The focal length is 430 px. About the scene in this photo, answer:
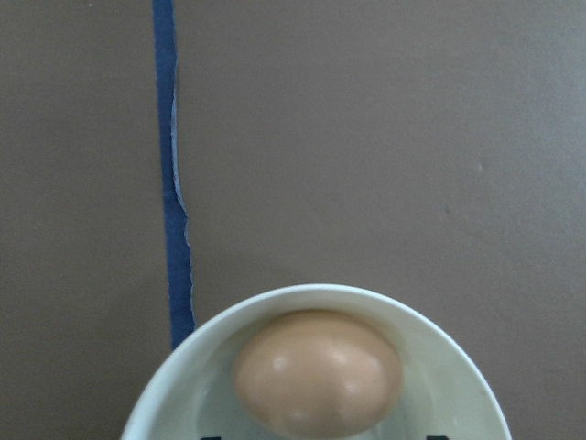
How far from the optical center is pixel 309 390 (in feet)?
0.479

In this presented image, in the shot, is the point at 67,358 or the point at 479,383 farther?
the point at 67,358

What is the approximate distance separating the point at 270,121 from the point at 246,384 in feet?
0.374

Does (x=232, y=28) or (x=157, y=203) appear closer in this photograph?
(x=157, y=203)

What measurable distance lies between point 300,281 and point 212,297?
0.038 meters

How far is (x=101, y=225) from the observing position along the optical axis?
18.0 centimetres

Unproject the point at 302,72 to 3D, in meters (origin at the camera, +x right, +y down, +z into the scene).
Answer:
(0.004, -0.072, 0.204)

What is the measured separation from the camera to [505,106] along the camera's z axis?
0.698 feet

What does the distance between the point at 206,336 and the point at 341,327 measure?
0.049 meters

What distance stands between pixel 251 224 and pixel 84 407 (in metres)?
0.097

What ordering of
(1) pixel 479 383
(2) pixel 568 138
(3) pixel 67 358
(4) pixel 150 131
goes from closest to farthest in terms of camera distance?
(1) pixel 479 383 → (3) pixel 67 358 → (4) pixel 150 131 → (2) pixel 568 138

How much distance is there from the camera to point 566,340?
19.2 centimetres

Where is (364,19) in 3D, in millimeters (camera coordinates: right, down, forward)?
(36, -102, 213)

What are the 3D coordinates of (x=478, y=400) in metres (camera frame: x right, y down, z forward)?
(0.062, 0.060, 0.143)

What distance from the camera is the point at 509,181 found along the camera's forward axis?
205 mm

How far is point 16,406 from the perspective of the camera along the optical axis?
163mm

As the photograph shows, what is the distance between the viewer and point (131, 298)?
0.175 meters

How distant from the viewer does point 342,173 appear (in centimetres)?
19.6

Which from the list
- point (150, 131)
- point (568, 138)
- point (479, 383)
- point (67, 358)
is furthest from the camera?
point (568, 138)

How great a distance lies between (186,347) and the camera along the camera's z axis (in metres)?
0.132

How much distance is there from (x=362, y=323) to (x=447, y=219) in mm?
70

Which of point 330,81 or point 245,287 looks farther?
point 330,81

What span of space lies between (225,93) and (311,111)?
41 millimetres
